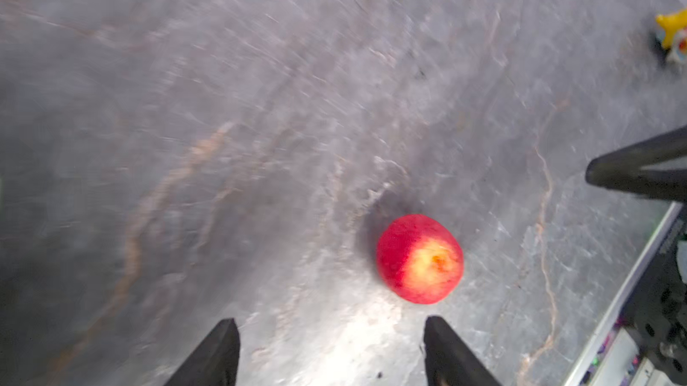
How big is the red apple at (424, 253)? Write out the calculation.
Real span ~ 4.8 cm
Opposite edges: (390, 288), (447, 230)
Span in pixels = sqrt((447 - 390)**2 + (288 - 230)**2) = 81 px
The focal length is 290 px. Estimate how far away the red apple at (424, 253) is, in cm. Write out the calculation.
Depth = focal length * real span / span in pixels = 290 * 4.8 / 81 = 17.2 cm
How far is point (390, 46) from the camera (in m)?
0.244
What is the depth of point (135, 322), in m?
0.171
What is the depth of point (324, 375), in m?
0.187
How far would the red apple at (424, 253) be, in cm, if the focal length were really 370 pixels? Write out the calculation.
Depth = focal length * real span / span in pixels = 370 * 4.8 / 81 = 21.9 cm
